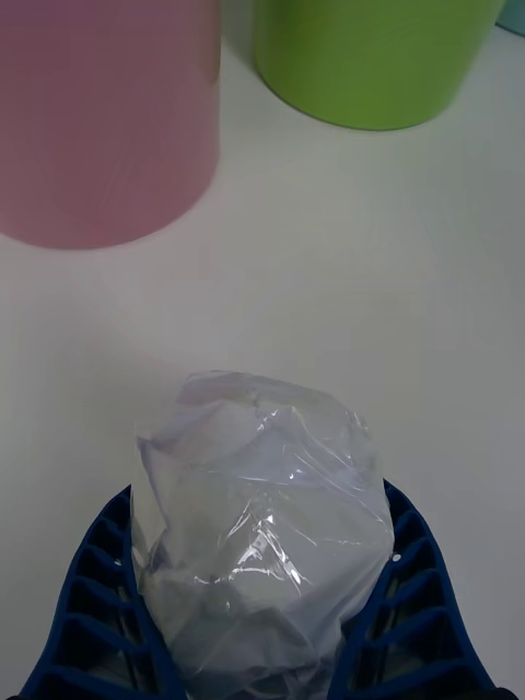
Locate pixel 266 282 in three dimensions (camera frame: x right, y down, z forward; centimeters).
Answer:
(0.3, -3.6, 22.1)

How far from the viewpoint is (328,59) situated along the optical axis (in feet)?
0.796

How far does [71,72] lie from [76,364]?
11.6 cm

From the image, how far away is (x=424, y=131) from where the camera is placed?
0.919ft

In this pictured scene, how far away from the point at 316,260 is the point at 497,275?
0.099 m

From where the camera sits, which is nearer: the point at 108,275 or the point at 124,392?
the point at 124,392

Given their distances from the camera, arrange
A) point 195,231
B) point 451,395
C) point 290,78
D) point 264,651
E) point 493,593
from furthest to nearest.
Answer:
point 290,78 > point 195,231 > point 451,395 > point 493,593 > point 264,651

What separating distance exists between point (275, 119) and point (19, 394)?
0.222m

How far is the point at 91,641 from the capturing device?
0.085 metres

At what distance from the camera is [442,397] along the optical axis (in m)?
0.199

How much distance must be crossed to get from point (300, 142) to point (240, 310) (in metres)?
0.127

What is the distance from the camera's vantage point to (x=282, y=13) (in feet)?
0.788

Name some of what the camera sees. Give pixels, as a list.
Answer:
- crumpled white plastic wad (263, 514)

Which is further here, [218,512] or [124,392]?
[124,392]

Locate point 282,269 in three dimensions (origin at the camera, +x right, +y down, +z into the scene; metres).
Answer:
(0.011, -0.043, 0.226)

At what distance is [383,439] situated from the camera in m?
0.189

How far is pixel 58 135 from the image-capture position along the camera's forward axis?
16.1cm

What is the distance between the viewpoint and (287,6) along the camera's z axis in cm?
23.5
